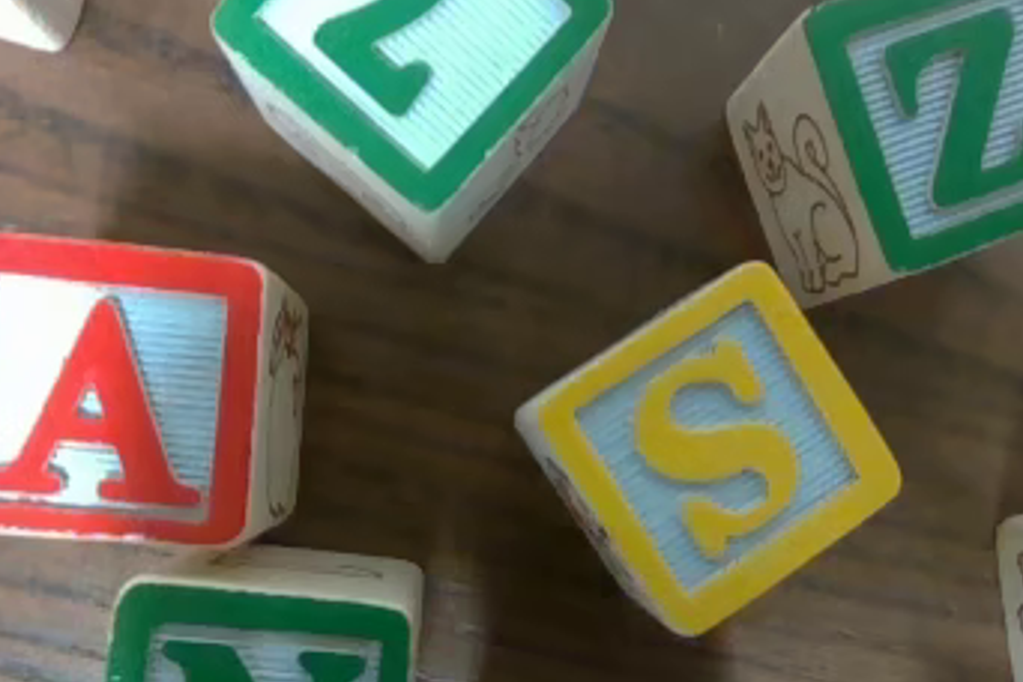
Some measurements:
Input: Starting at the yellow cube at pixel column 707, row 441 in the picture, which horizontal direction leads away from the red-lettered cube at pixel column 127, row 345, left or right?
1. left
2. right
Output: 2. right
Input: When the green cube at pixel column 261, row 671 is pulled away from the yellow cube at pixel column 707, row 441, which side of the green cube at pixel column 261, row 671 goes first, left or right?
1. right
2. left
Output: 2. left
Input: If the gripper ignored the item closer to the image's bottom edge, which of the yellow cube at pixel column 707, row 441 or the green cube at pixel column 261, row 671 would it pick?
1. the yellow cube
2. the green cube
Output: 1. the yellow cube
Input: If the red-lettered cube at pixel column 127, row 345 slid sideways at a constant speed, which way, left or right, would get it out of the photo later?
1. right
2. left
Output: 1. right
Input: Would taping a card over the right half of the image leave the green cube at pixel column 261, row 671 mostly uncovered?
1. no
2. yes
Output: 2. yes
